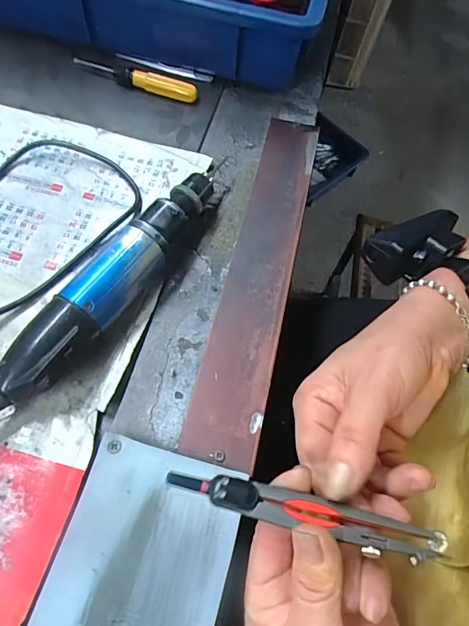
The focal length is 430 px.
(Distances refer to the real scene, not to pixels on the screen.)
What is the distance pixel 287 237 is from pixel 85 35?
0.302m

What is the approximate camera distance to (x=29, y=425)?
0.906 ft

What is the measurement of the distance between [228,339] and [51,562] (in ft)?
0.559

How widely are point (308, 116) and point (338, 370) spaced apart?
29.4 centimetres

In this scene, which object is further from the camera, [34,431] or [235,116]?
[235,116]

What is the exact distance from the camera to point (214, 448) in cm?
27.5

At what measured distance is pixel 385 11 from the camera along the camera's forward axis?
4.306ft

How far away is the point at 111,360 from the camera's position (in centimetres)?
29.7

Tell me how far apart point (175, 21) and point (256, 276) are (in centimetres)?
25.4

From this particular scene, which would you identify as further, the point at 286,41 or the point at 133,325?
the point at 286,41

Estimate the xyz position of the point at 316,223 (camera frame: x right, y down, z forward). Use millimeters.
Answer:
(225, -248, 1189)

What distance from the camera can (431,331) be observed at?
0.817 feet

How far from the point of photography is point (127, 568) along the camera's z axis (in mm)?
239

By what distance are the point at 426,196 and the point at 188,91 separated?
1.068 m

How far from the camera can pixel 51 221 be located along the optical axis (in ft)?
1.150

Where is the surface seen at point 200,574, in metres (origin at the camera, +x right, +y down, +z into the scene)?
(-0.019, 0.146, 0.241)

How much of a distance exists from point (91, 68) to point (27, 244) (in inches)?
8.45

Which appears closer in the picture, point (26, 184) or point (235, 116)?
point (26, 184)

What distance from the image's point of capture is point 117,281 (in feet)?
0.946

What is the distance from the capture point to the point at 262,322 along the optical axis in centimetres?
32.0

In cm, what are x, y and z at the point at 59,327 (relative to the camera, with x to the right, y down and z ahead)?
(-10.8, 0.9, 26.7)

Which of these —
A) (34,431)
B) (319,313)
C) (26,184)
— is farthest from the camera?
(319,313)

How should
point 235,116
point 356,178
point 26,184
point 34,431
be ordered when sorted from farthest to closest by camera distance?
point 356,178, point 235,116, point 26,184, point 34,431
